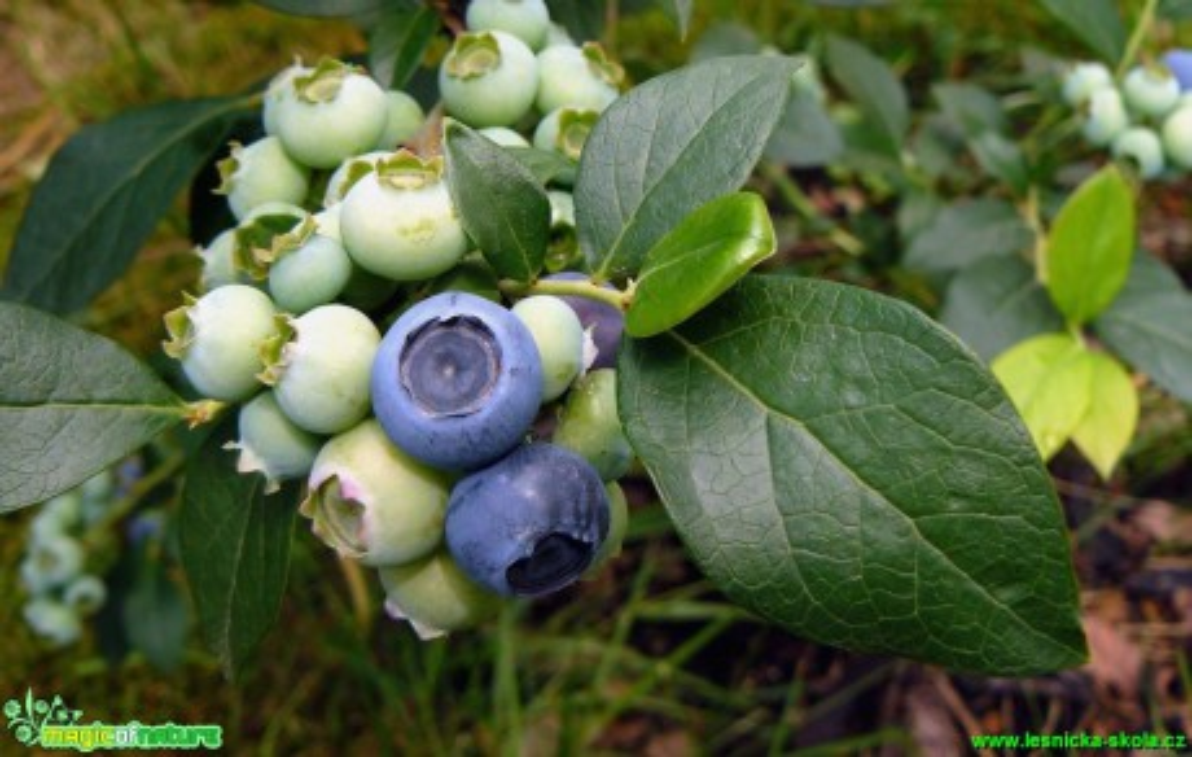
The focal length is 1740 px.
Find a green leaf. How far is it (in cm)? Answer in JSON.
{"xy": [853, 475], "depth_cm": 15.1}
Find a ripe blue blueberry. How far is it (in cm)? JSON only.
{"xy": [457, 382], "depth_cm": 14.6}
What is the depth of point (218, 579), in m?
0.18
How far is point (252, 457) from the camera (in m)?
0.16
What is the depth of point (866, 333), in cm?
15.3
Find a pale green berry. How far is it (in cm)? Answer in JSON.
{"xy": [374, 499], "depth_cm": 15.0}
